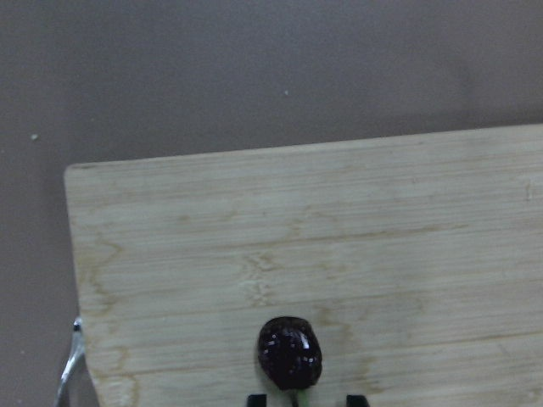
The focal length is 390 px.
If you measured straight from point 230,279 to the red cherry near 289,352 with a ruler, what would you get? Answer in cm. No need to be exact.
4 cm

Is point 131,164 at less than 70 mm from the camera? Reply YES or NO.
NO

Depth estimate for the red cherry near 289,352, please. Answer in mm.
151 mm

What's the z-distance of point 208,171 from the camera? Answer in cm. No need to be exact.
16 cm

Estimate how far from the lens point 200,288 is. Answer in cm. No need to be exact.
16 cm

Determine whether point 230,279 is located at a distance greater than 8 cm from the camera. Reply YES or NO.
YES

